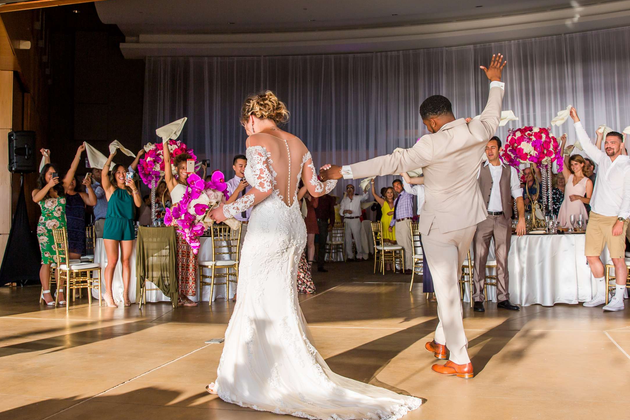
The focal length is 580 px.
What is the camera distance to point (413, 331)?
203 inches

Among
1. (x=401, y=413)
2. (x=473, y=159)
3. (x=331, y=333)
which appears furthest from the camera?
(x=331, y=333)

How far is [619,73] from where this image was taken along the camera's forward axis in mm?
13354

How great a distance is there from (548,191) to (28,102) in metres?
9.25

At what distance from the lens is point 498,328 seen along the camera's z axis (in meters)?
5.26

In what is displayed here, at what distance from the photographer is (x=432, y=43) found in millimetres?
14646

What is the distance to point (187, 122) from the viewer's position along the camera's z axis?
15.8 metres

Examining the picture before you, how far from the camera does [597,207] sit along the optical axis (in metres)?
6.15

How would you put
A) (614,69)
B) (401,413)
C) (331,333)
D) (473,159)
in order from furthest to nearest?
(614,69)
(331,333)
(473,159)
(401,413)

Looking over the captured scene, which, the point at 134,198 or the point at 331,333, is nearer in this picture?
the point at 331,333

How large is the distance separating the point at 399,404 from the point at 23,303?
5.94 metres

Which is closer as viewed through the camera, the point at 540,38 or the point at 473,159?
the point at 473,159

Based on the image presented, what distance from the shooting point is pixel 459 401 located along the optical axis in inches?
126

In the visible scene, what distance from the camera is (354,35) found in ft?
47.4

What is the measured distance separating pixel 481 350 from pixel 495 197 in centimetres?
216

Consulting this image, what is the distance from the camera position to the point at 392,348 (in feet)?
14.7

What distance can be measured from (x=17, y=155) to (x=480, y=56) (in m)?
11.0

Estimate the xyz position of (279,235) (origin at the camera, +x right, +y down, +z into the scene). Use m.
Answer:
(-0.20, 0.15, 3.36)

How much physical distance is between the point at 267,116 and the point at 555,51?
12.6 m

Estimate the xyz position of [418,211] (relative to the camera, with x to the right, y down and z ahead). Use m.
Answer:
(1.81, 0.03, 10.13)

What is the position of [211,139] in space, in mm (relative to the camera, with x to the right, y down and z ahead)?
(-2847, -1940, 15898)

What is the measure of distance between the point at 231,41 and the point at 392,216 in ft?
22.1

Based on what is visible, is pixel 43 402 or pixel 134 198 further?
pixel 134 198
